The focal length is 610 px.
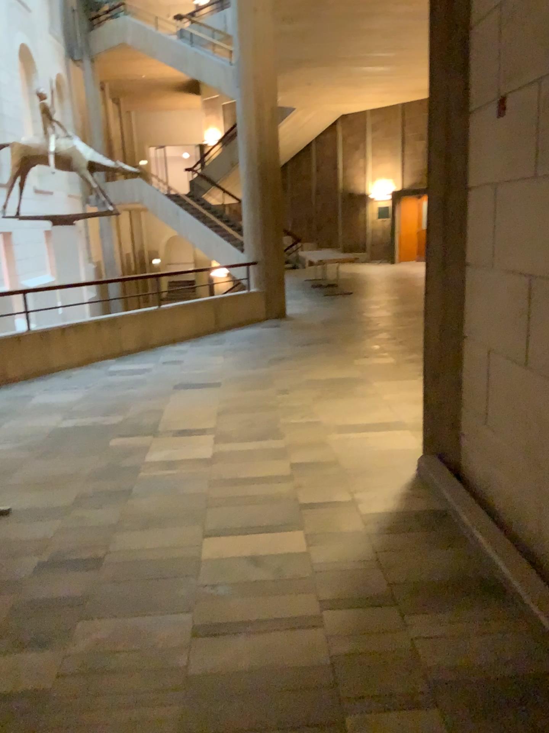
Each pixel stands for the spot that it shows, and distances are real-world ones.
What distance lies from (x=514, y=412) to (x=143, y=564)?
6.00 ft

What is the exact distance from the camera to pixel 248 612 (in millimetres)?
2389

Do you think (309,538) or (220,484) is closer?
(309,538)

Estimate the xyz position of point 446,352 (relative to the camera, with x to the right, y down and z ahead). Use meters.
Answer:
(0.99, -0.07, 3.52)

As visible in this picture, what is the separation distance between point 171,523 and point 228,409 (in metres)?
1.90

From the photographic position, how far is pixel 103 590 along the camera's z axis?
2.58 metres

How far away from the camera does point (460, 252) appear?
330cm

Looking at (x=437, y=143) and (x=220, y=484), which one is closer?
(x=437, y=143)

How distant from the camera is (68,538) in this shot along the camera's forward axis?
119 inches

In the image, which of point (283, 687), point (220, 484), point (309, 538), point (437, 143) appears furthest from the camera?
point (220, 484)

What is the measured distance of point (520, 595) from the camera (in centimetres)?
238

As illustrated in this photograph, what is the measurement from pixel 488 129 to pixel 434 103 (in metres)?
0.50

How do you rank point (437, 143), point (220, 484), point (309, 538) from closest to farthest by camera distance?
point (309, 538) < point (437, 143) < point (220, 484)

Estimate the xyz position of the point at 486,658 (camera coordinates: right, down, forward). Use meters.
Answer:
(0.72, 1.01, 2.08)

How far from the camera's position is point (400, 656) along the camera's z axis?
2115mm

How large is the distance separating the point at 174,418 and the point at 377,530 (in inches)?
89.2

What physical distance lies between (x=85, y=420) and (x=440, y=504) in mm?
2900

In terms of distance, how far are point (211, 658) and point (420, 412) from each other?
276 cm

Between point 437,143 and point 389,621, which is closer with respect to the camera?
point 389,621

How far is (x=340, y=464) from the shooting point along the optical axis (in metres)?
3.79

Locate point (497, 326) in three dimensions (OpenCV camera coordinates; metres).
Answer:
(1.06, -0.18, 2.90)

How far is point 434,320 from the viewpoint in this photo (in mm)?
3549

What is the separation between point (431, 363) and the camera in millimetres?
3609
